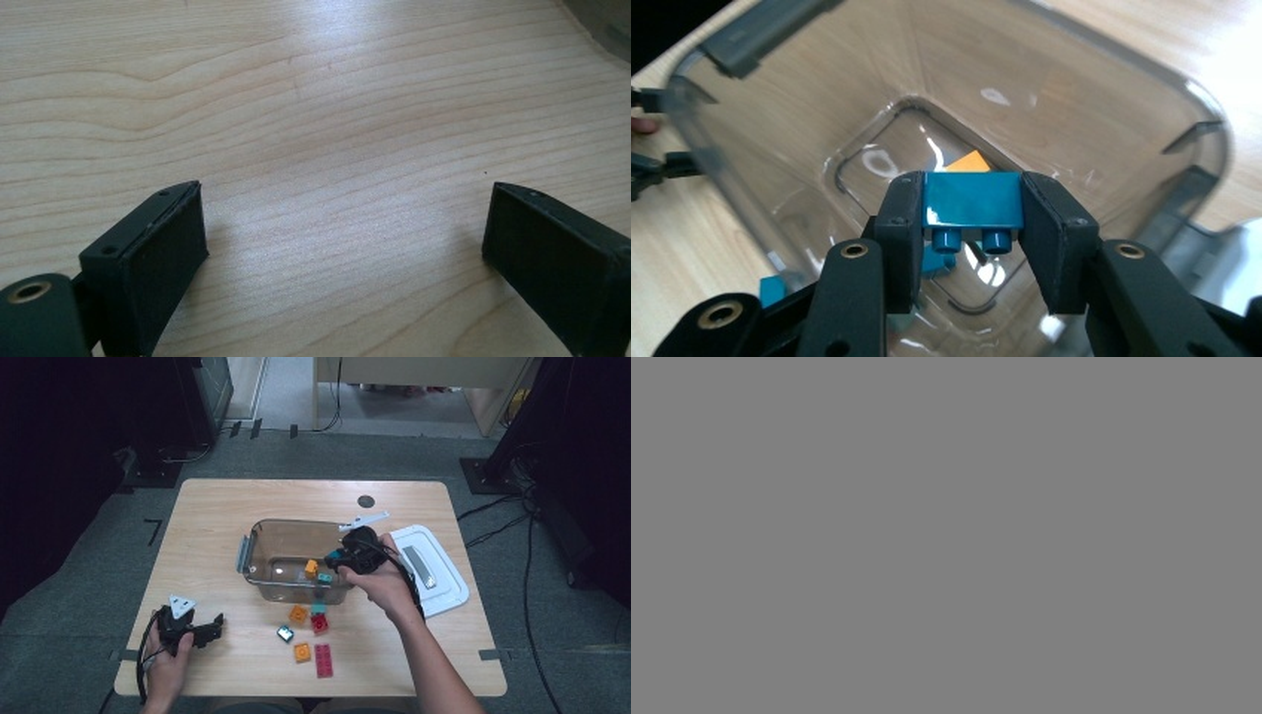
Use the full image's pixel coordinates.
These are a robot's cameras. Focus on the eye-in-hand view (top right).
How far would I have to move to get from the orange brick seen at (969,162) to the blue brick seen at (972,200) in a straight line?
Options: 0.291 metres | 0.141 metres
0.141 metres
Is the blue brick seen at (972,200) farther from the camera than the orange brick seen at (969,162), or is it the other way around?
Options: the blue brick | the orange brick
the orange brick
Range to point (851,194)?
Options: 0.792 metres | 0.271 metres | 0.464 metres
0.271 metres
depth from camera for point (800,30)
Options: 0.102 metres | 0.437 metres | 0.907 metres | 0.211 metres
0.211 metres
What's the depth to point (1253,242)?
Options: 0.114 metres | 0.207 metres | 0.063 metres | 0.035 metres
0.207 metres
